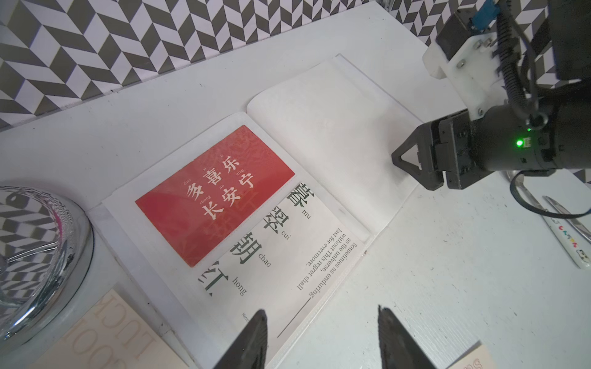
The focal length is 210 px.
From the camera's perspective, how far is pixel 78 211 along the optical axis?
0.710 ft

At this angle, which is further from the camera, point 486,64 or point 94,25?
point 94,25

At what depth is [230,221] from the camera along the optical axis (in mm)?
241

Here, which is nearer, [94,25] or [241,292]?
[241,292]

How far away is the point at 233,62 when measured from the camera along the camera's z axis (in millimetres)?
354

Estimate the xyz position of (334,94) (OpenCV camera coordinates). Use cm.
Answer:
(5.4, -14.5, 34.5)

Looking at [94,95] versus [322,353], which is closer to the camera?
[322,353]

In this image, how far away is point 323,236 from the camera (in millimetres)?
248

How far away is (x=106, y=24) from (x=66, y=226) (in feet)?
0.814

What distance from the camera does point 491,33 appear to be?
0.169m

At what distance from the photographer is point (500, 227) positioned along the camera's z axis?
29.0 cm

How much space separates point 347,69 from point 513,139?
0.935 feet

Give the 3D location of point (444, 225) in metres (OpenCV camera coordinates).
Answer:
(0.190, 0.049, 0.278)

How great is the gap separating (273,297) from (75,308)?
186mm

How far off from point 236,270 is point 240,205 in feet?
0.227

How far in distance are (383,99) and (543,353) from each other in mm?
370

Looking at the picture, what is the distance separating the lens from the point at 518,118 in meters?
0.156

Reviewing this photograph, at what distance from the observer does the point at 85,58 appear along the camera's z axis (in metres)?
0.280

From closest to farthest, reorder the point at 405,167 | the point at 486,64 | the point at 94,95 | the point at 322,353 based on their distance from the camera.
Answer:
1. the point at 486,64
2. the point at 322,353
3. the point at 405,167
4. the point at 94,95

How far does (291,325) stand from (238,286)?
6.6cm

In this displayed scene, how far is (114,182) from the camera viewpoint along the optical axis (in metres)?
0.246

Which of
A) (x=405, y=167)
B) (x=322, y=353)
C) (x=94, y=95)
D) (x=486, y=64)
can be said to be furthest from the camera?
(x=94, y=95)

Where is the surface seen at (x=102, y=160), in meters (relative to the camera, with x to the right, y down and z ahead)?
(-0.249, -0.031, 0.256)
